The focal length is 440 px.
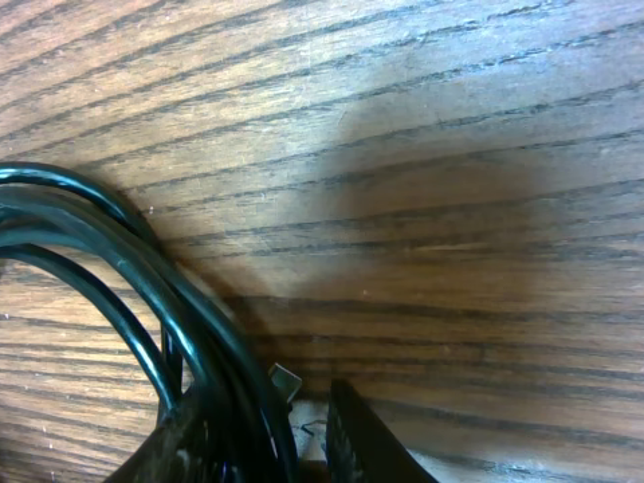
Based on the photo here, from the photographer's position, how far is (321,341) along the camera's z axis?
0.318ft

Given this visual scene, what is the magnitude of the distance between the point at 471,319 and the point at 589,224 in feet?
0.088

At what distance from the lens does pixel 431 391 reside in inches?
3.65

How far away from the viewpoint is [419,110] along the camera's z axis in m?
0.085

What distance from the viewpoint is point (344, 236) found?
0.092 meters

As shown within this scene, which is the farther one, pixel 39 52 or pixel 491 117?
pixel 39 52

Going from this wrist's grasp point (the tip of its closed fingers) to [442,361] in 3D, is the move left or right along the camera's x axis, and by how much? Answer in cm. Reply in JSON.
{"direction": "right", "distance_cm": 3.3}

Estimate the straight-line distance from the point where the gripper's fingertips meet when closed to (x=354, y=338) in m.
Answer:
0.020

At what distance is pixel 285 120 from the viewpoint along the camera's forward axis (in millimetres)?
91

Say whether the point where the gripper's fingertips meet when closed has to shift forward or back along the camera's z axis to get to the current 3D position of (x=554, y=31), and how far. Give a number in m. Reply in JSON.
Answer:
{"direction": "back", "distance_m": 0.017}

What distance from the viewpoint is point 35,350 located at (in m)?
0.119

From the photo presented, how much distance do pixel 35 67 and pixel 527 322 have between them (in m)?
0.128

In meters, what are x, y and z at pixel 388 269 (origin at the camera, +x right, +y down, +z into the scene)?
(0.013, 0.006, 0.091)

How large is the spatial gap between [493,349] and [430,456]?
0.091 ft

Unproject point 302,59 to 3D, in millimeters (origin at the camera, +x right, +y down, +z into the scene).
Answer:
(-4, -37, 88)

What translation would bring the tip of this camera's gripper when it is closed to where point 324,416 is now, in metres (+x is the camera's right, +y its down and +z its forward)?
(0.009, 0.005, 0.005)

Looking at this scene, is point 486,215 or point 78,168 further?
point 78,168

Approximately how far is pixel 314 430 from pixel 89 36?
10.7cm

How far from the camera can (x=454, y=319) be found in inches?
3.51

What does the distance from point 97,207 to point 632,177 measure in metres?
0.109

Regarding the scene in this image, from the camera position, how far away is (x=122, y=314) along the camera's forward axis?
0.335 ft

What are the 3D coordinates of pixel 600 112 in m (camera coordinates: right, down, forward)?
(0.047, -0.022, 0.078)

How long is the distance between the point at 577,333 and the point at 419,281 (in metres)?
0.030

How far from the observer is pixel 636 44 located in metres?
0.075
